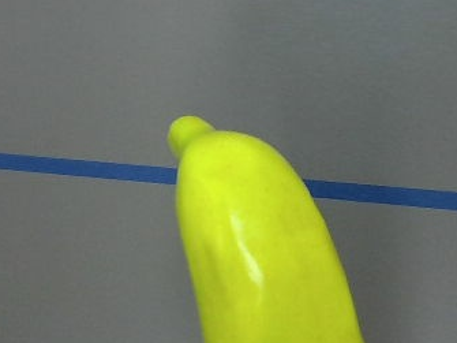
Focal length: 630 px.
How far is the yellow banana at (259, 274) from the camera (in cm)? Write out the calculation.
True span ~ 3.5 cm
Edges: (193, 287), (337, 259)
Span in the image = sqrt((337 - 193)**2 + (287 - 259)**2) = 147 px
Distance from the camera = focal length * true span / span in the image = 630 * 3.5 / 147 = 15.0 cm
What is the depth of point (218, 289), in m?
0.15
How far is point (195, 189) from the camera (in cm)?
16.1
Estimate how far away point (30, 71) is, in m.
0.41
